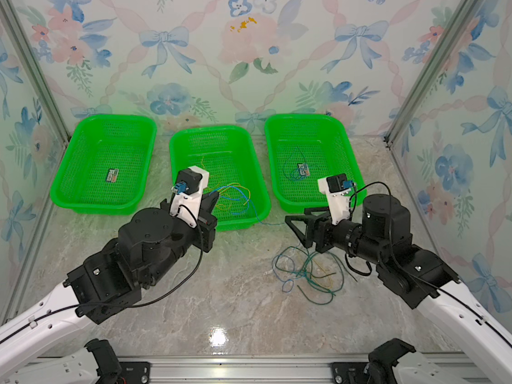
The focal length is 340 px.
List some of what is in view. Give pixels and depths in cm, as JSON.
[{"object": "blue cable", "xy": [291, 165], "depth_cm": 115.5}]
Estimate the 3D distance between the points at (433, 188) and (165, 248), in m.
0.958
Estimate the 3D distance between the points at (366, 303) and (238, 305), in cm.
33.0
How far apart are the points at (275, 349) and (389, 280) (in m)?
0.382
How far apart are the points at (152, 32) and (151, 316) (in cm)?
76.5
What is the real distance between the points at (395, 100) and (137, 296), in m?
1.071
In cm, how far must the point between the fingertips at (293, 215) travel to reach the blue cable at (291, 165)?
44.4
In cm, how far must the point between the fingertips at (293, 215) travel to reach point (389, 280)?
23.6
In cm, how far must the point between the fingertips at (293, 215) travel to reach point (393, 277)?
24.1
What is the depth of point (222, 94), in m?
1.133
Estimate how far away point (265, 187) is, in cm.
98.1
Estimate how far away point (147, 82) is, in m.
1.091
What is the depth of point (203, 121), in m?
1.227
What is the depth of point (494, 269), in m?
0.827
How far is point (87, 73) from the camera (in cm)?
106.7
